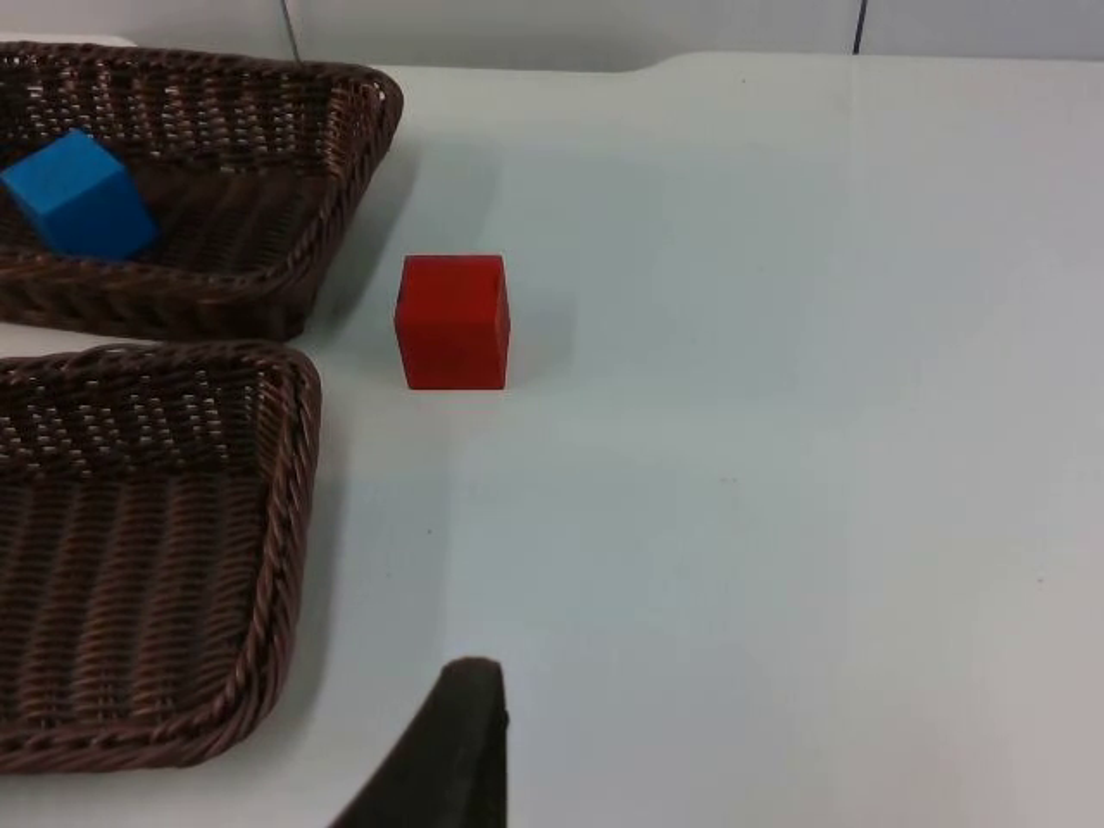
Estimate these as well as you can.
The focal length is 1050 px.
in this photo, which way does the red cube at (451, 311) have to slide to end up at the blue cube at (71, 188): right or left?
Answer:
Left.
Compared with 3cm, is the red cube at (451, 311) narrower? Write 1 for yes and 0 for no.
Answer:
0
